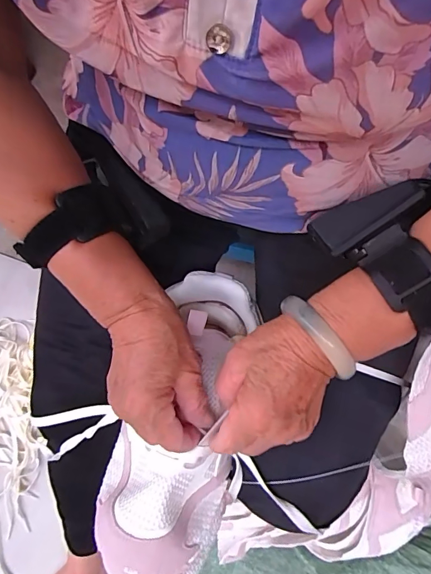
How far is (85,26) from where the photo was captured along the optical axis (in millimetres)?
220

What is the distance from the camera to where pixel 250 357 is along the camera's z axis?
0.271 metres

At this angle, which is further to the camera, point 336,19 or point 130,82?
point 130,82

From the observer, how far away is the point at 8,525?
2.107 ft

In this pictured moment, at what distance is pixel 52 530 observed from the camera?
0.638m

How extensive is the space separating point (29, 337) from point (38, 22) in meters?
0.577

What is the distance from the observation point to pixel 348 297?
25.7cm

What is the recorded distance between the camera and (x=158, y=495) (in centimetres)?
29.9

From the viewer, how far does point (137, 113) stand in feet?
0.974

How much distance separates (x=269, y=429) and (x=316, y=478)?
0.089m

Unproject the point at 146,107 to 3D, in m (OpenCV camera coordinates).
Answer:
(-0.047, -0.124, 0.286)

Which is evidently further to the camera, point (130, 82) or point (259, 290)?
point (259, 290)

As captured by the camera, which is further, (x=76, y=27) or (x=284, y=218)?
(x=284, y=218)

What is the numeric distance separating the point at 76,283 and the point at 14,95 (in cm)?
12.4

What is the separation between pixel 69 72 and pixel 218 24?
22.8 centimetres

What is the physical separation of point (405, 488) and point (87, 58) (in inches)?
22.56

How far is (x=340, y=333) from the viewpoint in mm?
256

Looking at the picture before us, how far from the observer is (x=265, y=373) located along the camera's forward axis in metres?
0.259

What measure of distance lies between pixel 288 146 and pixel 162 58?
0.316ft

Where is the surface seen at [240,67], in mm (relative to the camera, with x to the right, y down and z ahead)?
(12, -107, 203)

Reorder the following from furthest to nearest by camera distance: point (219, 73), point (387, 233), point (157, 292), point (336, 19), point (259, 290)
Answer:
point (259, 290) → point (157, 292) → point (387, 233) → point (219, 73) → point (336, 19)

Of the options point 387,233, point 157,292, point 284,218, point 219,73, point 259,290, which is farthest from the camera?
point 259,290

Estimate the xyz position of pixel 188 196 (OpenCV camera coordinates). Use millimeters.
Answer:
(-22, -73, 334)
